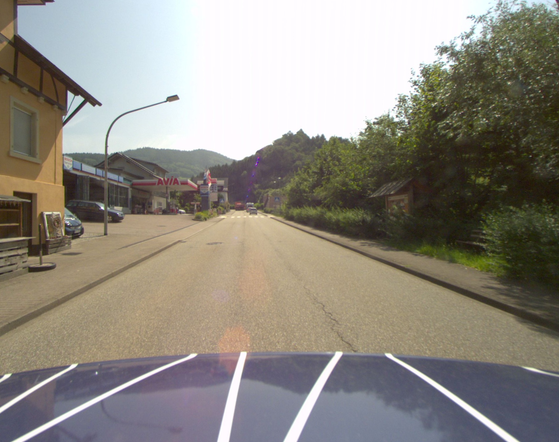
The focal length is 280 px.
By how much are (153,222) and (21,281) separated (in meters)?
19.5

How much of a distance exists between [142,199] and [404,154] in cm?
4242

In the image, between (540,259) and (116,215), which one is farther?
(116,215)

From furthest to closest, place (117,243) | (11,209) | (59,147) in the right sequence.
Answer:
(117,243) > (59,147) > (11,209)

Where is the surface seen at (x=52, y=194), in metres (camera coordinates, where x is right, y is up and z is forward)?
(-8.20, 0.94, 9.18)

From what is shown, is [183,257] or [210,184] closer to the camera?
[183,257]

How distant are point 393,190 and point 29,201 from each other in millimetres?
13684

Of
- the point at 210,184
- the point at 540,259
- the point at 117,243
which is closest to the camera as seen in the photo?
the point at 540,259

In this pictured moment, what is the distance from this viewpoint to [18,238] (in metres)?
7.11

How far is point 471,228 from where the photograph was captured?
1085 cm

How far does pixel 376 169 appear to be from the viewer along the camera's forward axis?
1571 centimetres

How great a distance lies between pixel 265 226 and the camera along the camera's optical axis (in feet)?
81.6

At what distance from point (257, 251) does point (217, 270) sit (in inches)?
123

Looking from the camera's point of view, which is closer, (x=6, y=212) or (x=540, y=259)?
(x=540, y=259)

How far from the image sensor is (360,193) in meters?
18.5

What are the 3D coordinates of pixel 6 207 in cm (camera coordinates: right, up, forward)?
(-739, 36, 672)

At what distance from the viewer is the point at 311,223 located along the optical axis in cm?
2359

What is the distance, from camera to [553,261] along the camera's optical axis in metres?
5.48

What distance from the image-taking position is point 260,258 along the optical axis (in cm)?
921

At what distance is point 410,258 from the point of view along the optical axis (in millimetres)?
9442

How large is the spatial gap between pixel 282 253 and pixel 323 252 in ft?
5.75

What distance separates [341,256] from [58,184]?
1077cm

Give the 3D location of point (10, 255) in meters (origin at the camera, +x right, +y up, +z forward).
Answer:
(-5.82, -0.75, 5.42)
